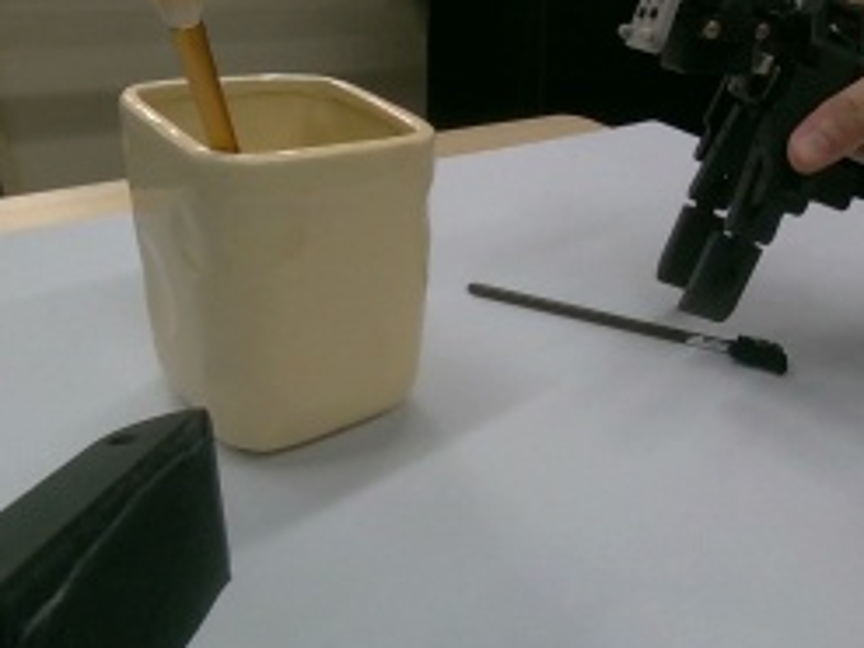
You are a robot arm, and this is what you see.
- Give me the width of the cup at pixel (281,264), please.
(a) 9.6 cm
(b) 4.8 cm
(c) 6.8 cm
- (a)
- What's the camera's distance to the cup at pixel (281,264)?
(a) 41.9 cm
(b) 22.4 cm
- (b)
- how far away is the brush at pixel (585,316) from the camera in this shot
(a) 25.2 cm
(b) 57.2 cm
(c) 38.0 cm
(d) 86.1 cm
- (c)
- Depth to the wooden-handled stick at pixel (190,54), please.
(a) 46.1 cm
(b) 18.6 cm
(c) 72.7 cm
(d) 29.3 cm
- (b)
